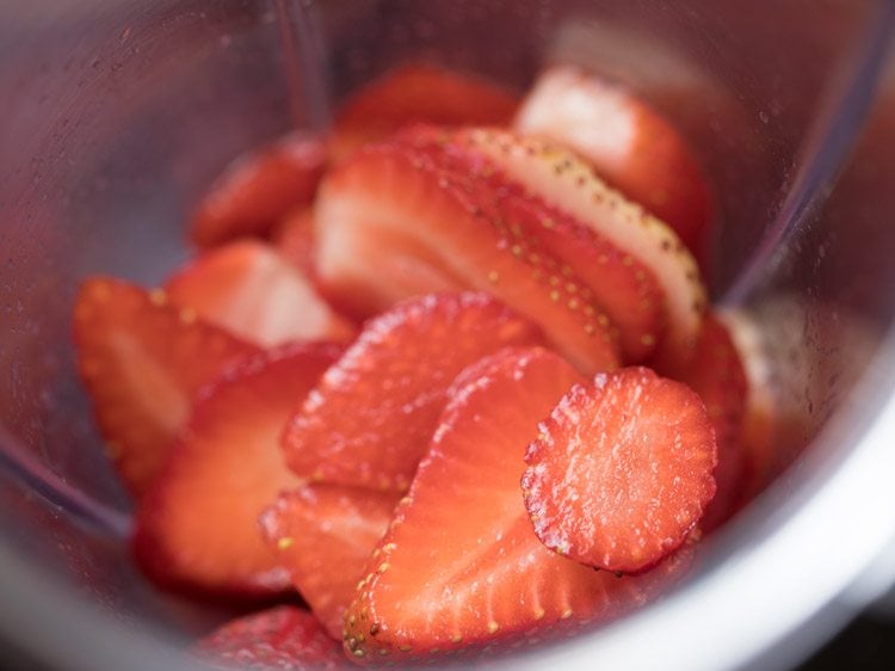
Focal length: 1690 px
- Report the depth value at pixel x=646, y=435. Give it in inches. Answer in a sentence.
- From the viewpoint of this photo, pixel x=646, y=435 is 7.4 in away.
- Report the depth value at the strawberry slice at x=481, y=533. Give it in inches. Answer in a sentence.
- From the viewpoint of this photo, the strawberry slice at x=481, y=533 is 7.4 in away.
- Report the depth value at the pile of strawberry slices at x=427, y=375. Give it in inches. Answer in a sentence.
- From the viewpoint of this photo, the pile of strawberry slices at x=427, y=375 is 7.9 in away.
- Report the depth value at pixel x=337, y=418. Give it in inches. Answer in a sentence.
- From the viewpoint of this photo, pixel x=337, y=418 is 7.9 in away.
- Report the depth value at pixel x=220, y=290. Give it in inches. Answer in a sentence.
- From the viewpoint of this photo, pixel x=220, y=290 is 9.6 in away.
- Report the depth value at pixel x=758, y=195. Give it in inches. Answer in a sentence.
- From the viewpoint of this photo, pixel x=758, y=195 is 8.6 in away.
